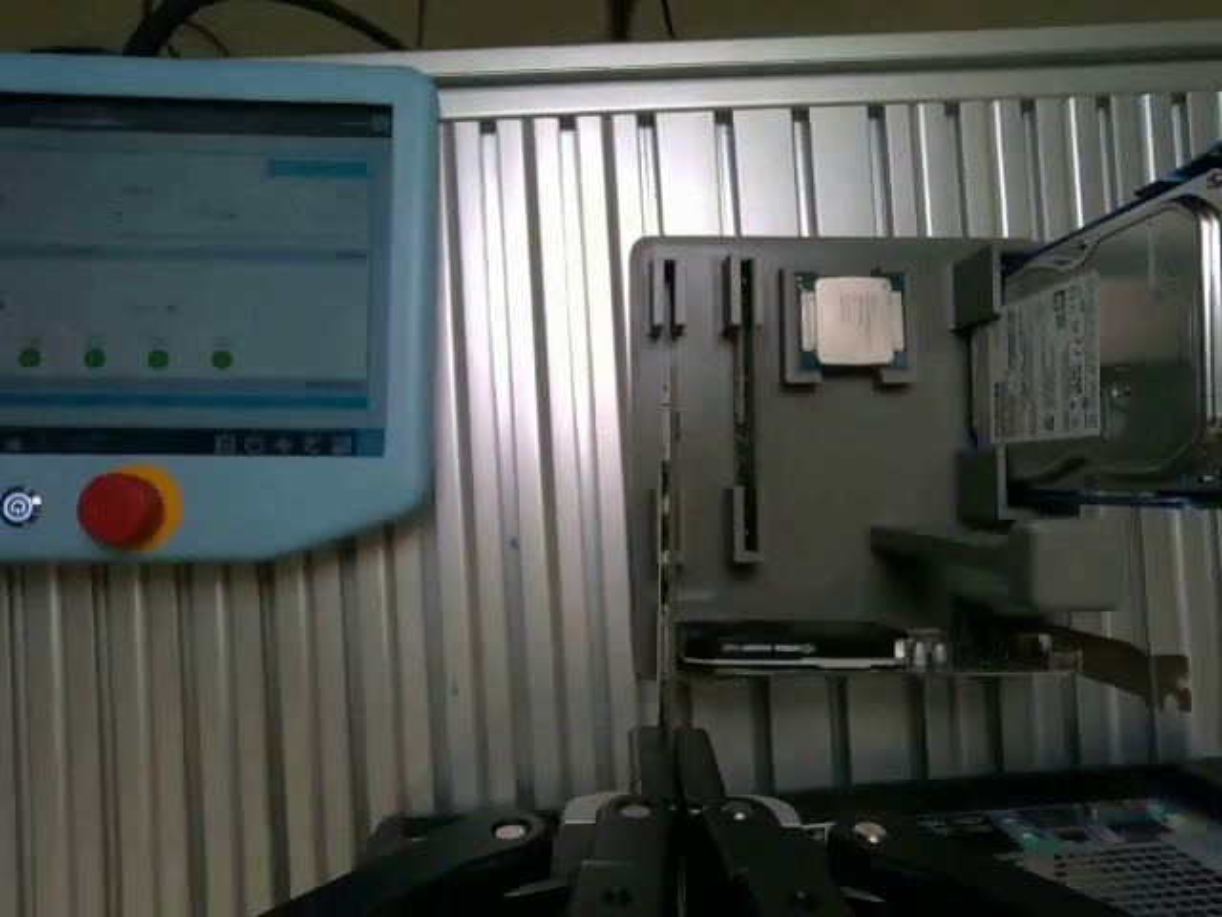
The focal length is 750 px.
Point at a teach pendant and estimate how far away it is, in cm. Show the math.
Pixel: (191, 289)
Opposite edges: (218, 62), (218, 560)
Span in the image = 560 - 62 = 498 px
Actual span: about 22.8 cm
Distance from the camera = focal length * actual span / span in the image = 750 * 22.8 / 498 = 34.3 cm
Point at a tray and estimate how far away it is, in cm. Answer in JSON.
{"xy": [841, 478], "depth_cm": 37.2}
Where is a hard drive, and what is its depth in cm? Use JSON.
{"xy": [1098, 373], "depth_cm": 27.7}
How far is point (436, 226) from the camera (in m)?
0.38
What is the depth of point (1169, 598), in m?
0.38
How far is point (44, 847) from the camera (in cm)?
36.1
